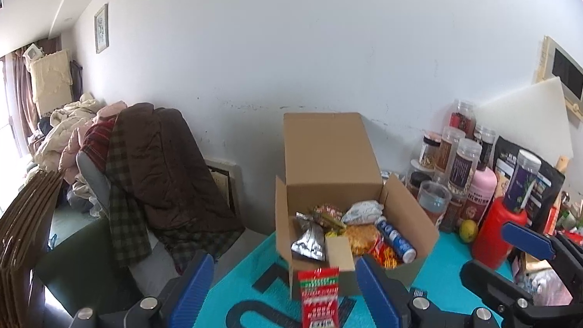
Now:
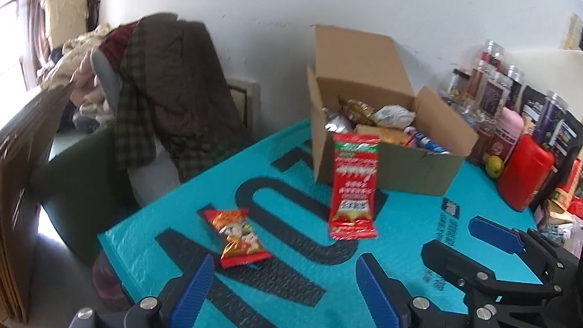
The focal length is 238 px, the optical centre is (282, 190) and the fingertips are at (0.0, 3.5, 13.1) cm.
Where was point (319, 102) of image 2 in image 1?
[288, 221]
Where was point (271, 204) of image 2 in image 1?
[255, 326]
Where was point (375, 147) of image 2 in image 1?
[334, 279]
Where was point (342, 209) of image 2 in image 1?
out of view
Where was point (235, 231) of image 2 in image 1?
out of view
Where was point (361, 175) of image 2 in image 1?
[324, 302]
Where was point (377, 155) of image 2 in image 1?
[337, 284]
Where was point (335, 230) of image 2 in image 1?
out of view
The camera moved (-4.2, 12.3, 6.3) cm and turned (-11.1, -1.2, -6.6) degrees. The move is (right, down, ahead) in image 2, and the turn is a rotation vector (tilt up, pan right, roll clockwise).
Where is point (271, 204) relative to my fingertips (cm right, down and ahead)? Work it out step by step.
Same point in image 1: (255, 326)
Lens distortion: too large to triangulate
Depth ≈ 30.2 cm
Right of the camera = (x − centre x) × depth ÷ focal length = (271 − 282) × 30.2 ÷ 238 = -1.4 cm
Down from the camera = (y − centre y) × depth ÷ focal length = (204 − 190) × 30.2 ÷ 238 = 1.8 cm
From the fingertips = (right, down, depth) − fingertips = (-1.4, 1.8, 30.2) − (0.0, 3.5, 13.1) = (-1.4, -1.7, 17.1) cm
Would closing now pinch that exact spot? no
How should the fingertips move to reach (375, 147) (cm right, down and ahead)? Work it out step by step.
Same point in image 1: (334, 279)
Lens distortion: too large to triangulate
Depth ≈ 27.2 cm
Right of the camera ≈ 11.3 cm
Down from the camera ≈ -5.2 cm
From the fingertips = (right, down, depth) − fingertips = (11.3, -5.2, 27.2) − (0.0, 3.5, 13.1) = (11.3, -8.7, 14.1) cm
Would closing now pinch that exact spot? no
